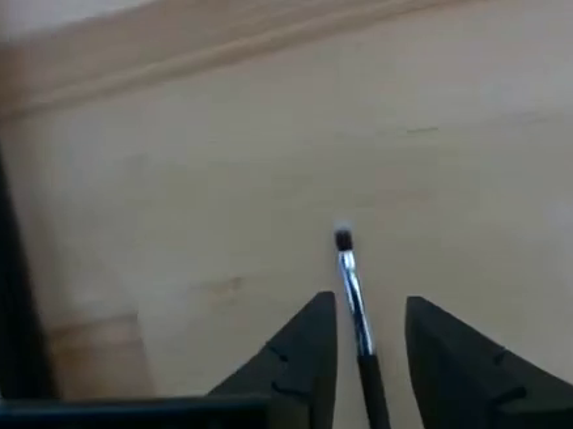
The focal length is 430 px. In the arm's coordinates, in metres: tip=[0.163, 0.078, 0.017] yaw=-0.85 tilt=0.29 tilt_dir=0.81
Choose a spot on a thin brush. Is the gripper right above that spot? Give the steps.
Thin brush: at (360, 326)
Where the gripper would land: (372, 295)
Offset right in the image ≈ -0.003 m
Offset up in the image ≈ -0.009 m
Image right, in the arm's axes = (cos(yaw), sin(yaw)) = (cos(-0.85), sin(-0.85)) = (0.660, -0.751)
Image up, in the arm's axes = (-sin(yaw), cos(yaw)) = (0.751, 0.660)
Move = offset right · image right + offset up · image up = -0.003 · (0.660, -0.751) + (-0.009) · (0.751, 0.660) = (-0.009, -0.004) m
Goal = tip + move = (0.163, 0.078) + (-0.009, -0.004) = (0.154, 0.074) m
Length of the move = √((-0.009)² + (-0.004)²) = 0.010 m
Lined up (within 0.02 m)? 0.010 < 0.02, so yes
